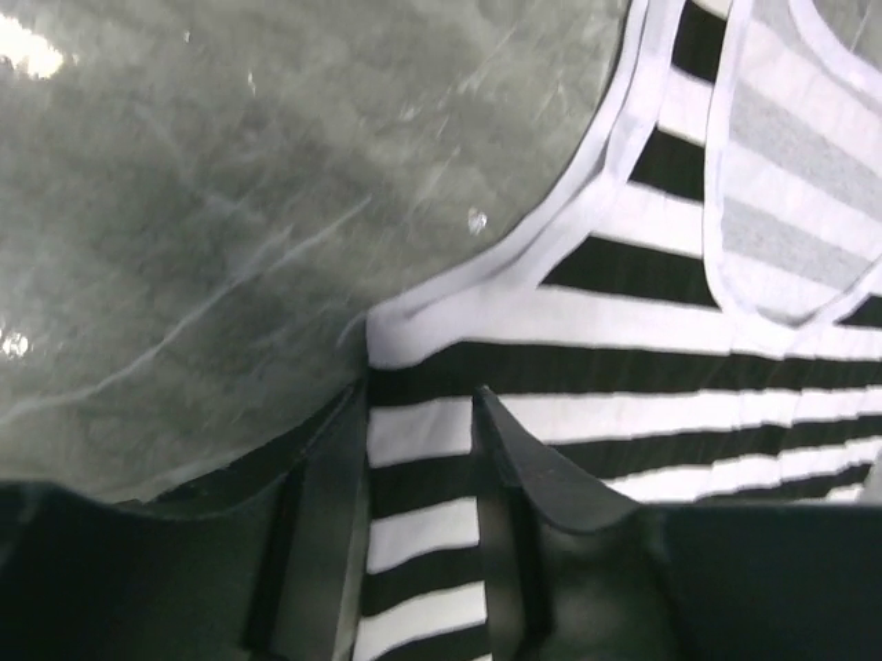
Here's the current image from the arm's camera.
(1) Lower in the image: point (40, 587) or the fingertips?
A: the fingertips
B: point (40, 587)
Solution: B
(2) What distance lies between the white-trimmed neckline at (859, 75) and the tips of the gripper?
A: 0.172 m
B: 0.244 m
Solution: B
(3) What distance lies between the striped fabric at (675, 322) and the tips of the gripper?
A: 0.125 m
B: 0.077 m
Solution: A
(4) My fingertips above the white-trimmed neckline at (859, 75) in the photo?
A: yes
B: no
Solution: B
